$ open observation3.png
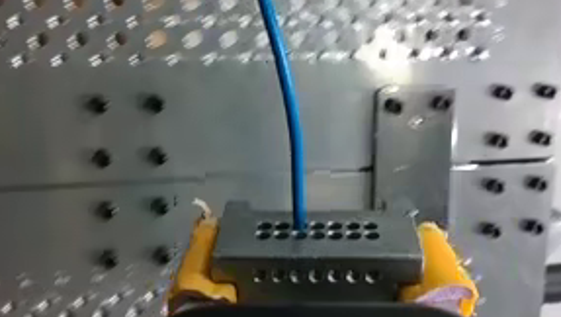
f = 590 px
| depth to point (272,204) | 14 in |
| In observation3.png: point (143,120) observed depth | 13 in |
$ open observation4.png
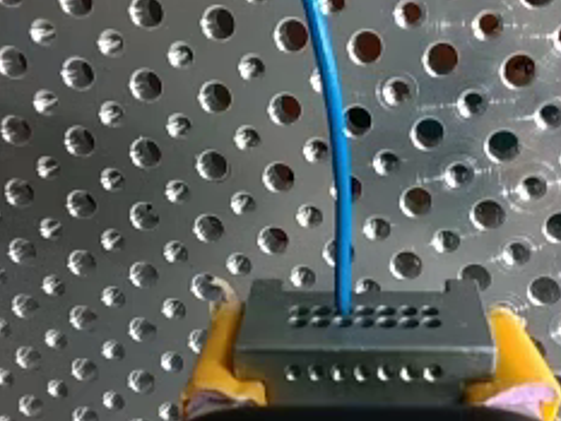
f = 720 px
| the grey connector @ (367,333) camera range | 4 in |
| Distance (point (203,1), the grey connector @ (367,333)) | 5 in |
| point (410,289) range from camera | 8 in |
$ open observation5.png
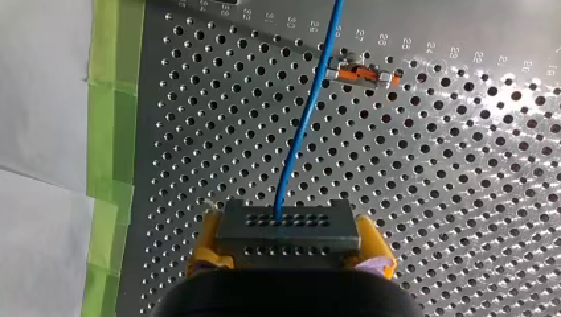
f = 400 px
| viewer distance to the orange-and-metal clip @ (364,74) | 8 in |
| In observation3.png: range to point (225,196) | 14 in |
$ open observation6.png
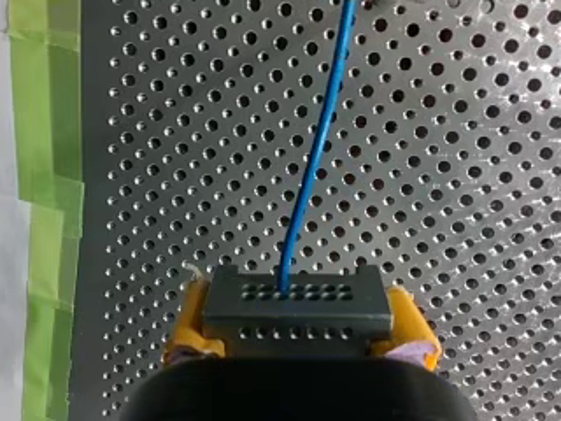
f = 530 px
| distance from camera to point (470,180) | 14 in |
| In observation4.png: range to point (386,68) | 7 in |
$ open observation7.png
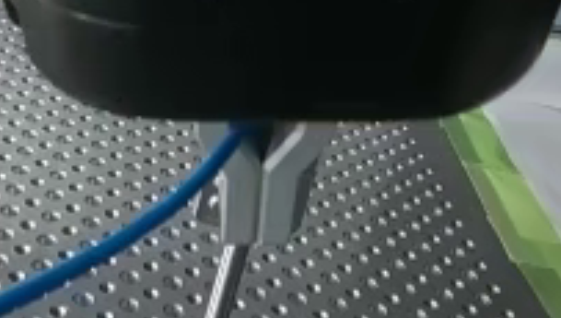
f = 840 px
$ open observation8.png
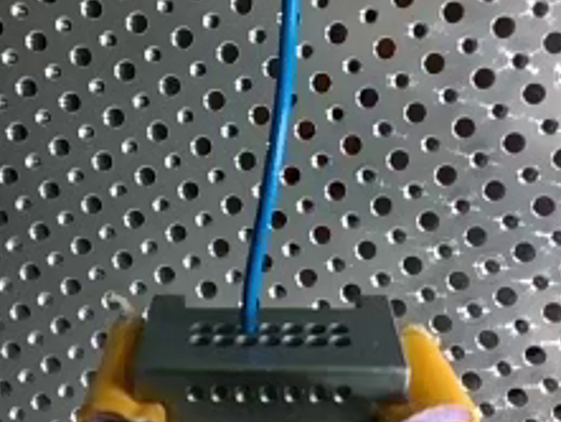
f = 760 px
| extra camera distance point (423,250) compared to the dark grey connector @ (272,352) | 8 in |
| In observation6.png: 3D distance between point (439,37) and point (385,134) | 3 in |
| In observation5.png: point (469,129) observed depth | 14 in |
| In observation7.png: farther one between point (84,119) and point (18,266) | point (84,119) |
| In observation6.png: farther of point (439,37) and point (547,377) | point (547,377) |
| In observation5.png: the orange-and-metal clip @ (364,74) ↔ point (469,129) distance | 8 in |
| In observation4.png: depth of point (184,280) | 9 in |
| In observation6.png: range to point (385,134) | 14 in |
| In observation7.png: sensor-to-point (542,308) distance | 17 in |
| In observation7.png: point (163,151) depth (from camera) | 19 in |
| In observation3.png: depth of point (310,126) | 14 in |
